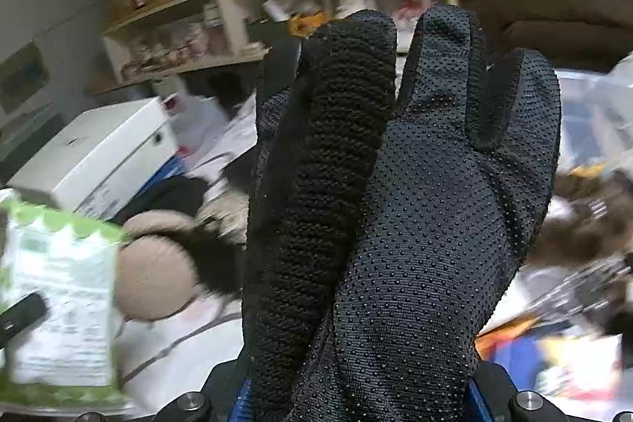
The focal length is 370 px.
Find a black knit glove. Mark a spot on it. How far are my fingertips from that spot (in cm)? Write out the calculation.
Where the fingertips would meet: pixel (362, 336), depth ≈ 12.9 cm
Black knit glove: pixel (380, 269), depth ≈ 8.4 cm
Ahead = object depth − fingertip depth = 8.4 − 12.9 = -4.5 cm
Right of the fingertips ≈ 0.4 cm
Down from the fingertips ≈ -2.9 cm
Straight-line distance = √(ahead² + right² + down²) = √((-4.5)² + 0.4² + (-2.9)²) = 5.4 cm
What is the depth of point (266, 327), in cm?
8.2
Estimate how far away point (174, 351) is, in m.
0.366
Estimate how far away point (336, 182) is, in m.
0.081
